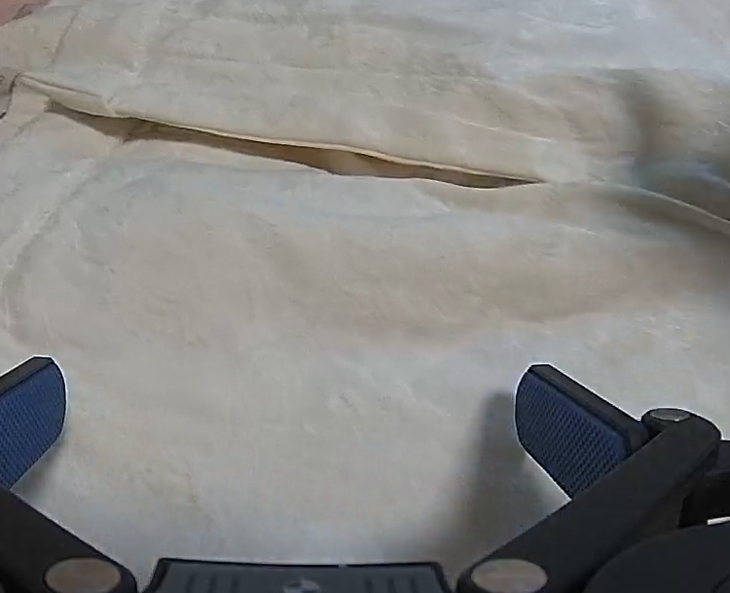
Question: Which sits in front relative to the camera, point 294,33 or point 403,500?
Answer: Point 403,500

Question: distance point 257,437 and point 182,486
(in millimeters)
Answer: 20 mm

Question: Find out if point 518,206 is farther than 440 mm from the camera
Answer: No

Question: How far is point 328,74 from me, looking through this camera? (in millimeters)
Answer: 207 mm

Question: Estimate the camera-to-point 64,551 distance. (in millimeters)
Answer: 67 mm

